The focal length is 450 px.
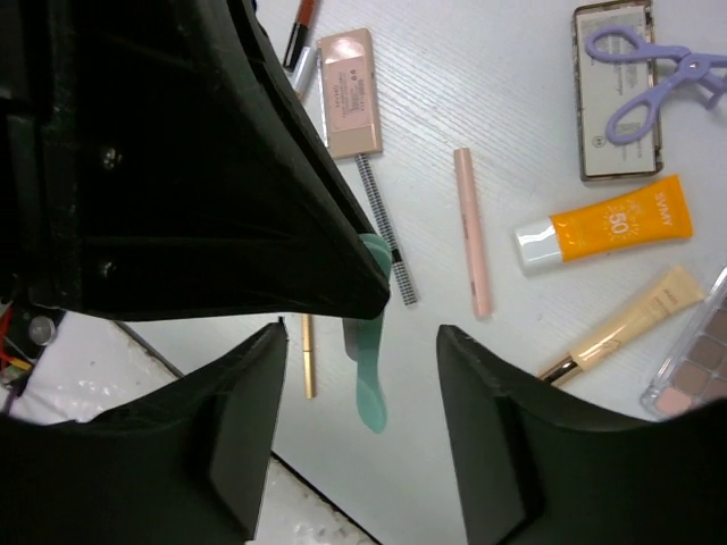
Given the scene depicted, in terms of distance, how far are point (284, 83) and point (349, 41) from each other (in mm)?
294

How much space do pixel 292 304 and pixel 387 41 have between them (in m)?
0.320

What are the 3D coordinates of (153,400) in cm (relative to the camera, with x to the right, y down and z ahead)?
(-3.8, 2.4, 8.3)

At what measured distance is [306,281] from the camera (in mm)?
115

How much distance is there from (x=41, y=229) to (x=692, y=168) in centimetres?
37.9

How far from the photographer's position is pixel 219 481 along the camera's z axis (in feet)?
0.267

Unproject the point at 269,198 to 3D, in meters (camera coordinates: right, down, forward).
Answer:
(-0.019, -0.016, 0.097)

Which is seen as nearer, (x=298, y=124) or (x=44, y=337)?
(x=298, y=124)

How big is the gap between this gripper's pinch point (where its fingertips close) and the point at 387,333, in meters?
0.214

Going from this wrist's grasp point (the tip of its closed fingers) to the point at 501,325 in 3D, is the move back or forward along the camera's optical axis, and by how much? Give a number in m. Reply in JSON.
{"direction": "forward", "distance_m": 0.190}

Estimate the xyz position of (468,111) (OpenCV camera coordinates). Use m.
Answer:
(0.086, -0.125, 0.350)

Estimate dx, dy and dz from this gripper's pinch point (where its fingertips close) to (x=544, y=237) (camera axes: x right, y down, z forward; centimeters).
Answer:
(13.2, -4.4, 17.0)

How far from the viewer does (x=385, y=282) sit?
0.123 m

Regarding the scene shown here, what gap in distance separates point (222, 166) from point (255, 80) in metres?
0.018

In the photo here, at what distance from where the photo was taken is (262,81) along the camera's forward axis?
0.102 m

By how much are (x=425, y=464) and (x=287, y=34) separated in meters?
0.379

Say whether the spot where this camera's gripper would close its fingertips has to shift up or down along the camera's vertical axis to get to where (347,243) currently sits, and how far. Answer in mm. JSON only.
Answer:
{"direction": "up", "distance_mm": 27}

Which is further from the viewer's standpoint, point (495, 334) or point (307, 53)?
point (307, 53)

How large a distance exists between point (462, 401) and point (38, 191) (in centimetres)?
9.4

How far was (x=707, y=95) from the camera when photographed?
0.311 m

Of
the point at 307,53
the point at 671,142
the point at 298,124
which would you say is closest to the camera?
the point at 298,124

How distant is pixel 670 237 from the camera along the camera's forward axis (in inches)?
11.99

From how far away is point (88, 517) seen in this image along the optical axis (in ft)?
0.164

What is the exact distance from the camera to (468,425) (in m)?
0.098

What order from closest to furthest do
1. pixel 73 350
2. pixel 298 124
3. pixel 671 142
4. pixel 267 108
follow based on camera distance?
pixel 267 108 < pixel 298 124 < pixel 671 142 < pixel 73 350

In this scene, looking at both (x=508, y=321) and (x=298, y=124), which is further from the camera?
(x=508, y=321)

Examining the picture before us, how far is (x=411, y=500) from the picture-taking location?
13.83 inches
